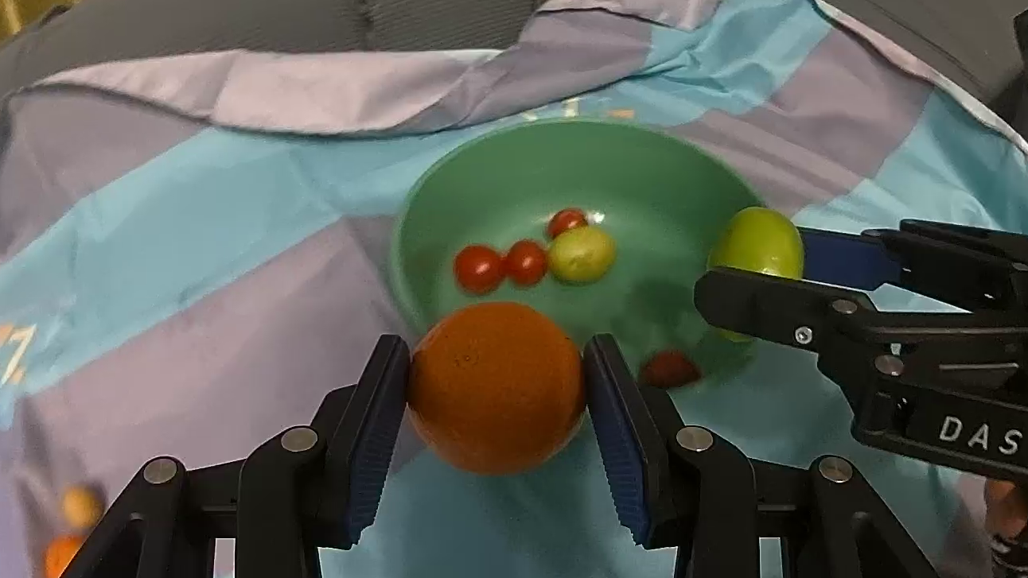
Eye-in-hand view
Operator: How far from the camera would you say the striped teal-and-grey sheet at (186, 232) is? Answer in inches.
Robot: 14.0 inches
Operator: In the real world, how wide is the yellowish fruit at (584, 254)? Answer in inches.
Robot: 1.8 inches
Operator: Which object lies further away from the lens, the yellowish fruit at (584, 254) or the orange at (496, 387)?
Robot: the yellowish fruit
